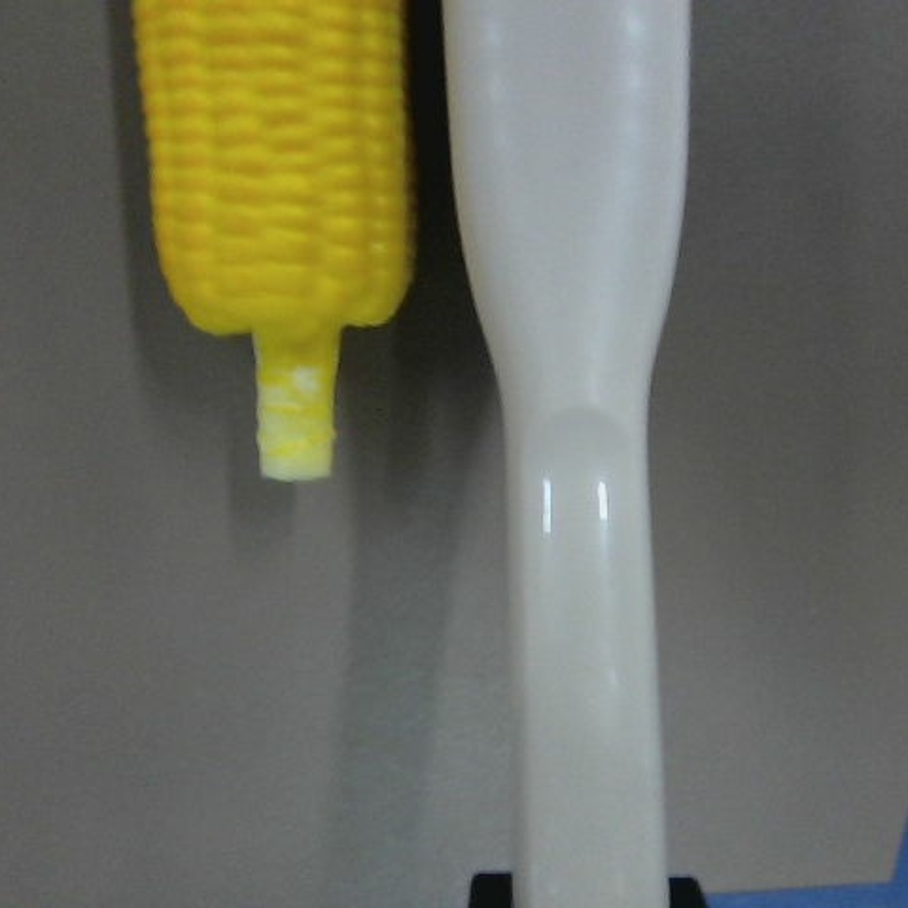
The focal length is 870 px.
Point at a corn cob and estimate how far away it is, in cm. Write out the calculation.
Location: (275, 99)
Opposite edges: (158, 242), (411, 231)
Apparent size = sqrt((411 - 158)^2 + (242 - 231)^2) = 253 px
Real size ≈ 4.7 cm
Distance from the camera = focal length * real size / apparent size = 870 * 4.7 / 253 = 16.2 cm
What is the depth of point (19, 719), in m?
0.213
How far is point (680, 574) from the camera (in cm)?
23.8
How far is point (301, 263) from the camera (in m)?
0.161
